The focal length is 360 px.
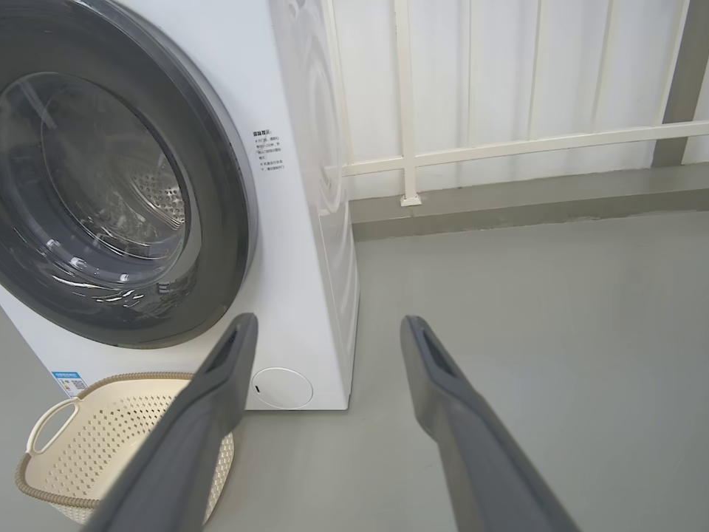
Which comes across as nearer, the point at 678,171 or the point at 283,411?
the point at 283,411

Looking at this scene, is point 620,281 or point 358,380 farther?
point 620,281

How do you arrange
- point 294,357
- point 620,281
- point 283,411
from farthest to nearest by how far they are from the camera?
point 620,281 → point 283,411 → point 294,357

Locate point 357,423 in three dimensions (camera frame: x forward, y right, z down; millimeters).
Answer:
(623, 4, 270)

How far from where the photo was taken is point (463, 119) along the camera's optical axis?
3.966 ft

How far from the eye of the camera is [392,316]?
87.8 centimetres

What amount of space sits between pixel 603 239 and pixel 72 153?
1.259 m

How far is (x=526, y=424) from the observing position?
1.925 feet

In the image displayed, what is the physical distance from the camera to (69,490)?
513 mm

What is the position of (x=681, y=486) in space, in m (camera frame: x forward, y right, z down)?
(0.477, 0.416, 0.280)

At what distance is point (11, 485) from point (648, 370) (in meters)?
1.139

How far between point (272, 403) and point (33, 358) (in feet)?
2.483

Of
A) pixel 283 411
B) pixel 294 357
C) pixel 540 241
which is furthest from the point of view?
pixel 540 241

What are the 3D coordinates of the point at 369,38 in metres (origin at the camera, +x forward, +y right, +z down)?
(1.077, 0.046, -0.677)

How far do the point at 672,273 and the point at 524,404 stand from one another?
56.9cm

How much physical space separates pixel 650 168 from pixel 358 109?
101.0cm

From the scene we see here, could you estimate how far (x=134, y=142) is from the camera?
43.1cm

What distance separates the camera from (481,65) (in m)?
1.137

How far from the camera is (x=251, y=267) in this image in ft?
1.621

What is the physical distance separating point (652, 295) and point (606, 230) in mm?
348

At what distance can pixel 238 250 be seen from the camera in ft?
1.418

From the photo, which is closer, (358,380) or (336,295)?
(336,295)

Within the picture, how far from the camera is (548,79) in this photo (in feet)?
3.774
